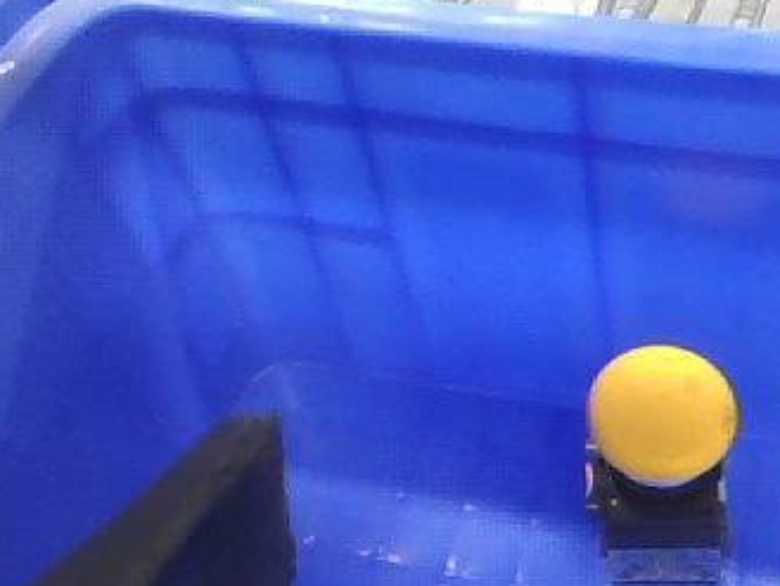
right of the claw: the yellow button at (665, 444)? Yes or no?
Yes.
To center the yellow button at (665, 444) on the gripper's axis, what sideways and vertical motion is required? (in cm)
right: 2.8; down: 9.3
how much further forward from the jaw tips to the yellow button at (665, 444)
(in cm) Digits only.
14.6
